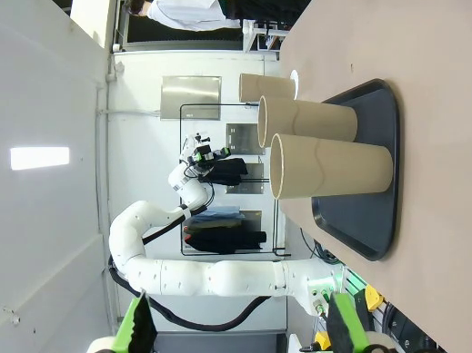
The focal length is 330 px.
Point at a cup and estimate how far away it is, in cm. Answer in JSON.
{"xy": [310, 166], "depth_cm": 38.9}
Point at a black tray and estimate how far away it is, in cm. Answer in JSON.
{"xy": [361, 220], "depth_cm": 50.7}
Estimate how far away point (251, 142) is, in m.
4.20
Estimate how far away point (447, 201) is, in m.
0.30
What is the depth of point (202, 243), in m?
3.99
